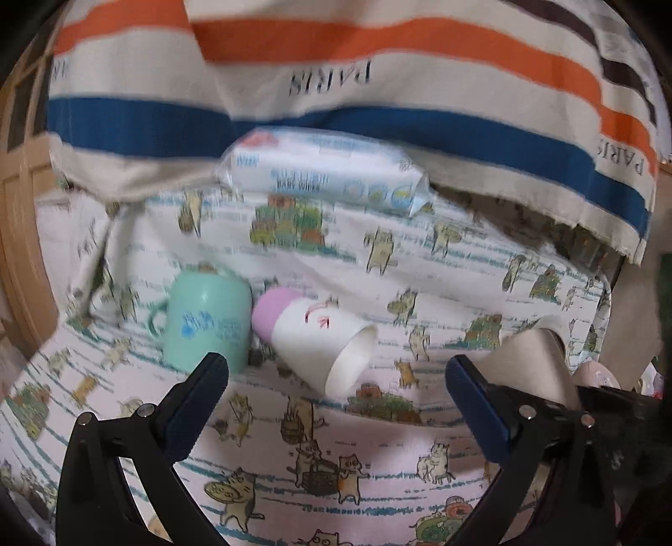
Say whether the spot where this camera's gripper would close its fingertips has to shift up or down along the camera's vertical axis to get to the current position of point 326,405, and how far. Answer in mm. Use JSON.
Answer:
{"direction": "down", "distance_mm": 70}

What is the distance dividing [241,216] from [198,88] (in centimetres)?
15.6

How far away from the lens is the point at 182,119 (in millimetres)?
195

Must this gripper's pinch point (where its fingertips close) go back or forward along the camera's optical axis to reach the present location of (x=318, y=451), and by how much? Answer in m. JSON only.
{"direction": "forward", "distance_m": 0.039}

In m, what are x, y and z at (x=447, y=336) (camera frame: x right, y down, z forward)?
(0.156, 0.077, 0.330)

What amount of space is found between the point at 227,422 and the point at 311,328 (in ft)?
0.359

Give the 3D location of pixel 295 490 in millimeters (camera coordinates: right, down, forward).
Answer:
(-28, 151, 138)

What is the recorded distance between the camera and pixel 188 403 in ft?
0.232

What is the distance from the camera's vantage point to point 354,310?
0.987ft

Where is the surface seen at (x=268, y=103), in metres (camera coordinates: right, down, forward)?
(-0.084, -0.222, 0.261)

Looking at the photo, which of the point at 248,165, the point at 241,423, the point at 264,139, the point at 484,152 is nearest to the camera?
the point at 241,423

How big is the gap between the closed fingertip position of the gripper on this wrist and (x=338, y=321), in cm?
7.8

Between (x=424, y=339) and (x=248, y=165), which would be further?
(x=424, y=339)

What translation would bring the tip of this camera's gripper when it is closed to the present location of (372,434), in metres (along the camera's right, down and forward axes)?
(0.031, 0.090, 0.052)

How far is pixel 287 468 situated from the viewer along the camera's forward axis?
0.506 ft

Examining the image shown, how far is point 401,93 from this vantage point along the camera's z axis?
0.808 ft

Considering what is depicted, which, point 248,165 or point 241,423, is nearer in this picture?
point 241,423

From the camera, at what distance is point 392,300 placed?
30.1 cm

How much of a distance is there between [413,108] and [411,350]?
30.4 centimetres

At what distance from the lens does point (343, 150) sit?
239 millimetres

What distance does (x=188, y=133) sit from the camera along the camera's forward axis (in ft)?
0.692

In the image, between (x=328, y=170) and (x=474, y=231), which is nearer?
(x=328, y=170)

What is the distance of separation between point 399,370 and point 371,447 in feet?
0.365

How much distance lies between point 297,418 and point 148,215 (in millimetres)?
252

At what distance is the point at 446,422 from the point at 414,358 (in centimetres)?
9.8

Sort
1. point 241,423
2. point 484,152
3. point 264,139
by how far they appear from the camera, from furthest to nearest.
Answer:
1. point 484,152
2. point 264,139
3. point 241,423

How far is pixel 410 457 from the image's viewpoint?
17.1cm
